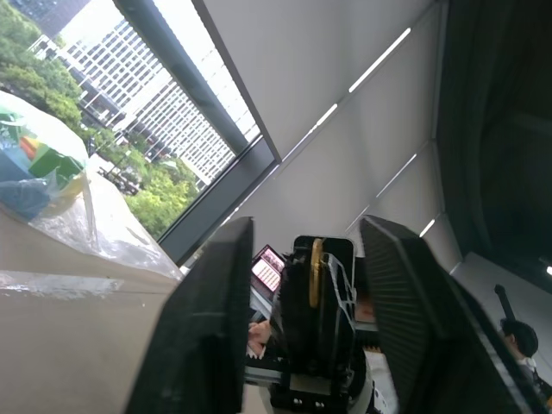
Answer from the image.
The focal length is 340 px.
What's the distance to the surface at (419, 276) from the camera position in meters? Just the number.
0.071
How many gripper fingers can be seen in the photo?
Two
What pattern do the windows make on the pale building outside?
They form a regular grid of rows and columns.
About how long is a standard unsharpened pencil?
A standard unsharpened pencil is about 19 centimetres long.
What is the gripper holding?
Nothing
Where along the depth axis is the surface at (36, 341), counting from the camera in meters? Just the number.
0.286
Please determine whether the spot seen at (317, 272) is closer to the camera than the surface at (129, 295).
Yes
